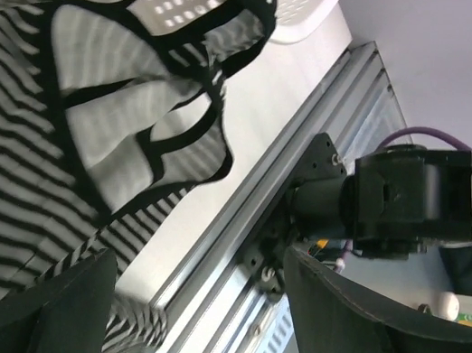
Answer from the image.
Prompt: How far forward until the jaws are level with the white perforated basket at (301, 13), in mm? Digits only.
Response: 206

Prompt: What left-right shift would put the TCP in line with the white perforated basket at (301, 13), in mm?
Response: 77 right

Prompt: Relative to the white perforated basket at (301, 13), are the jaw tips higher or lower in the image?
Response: lower

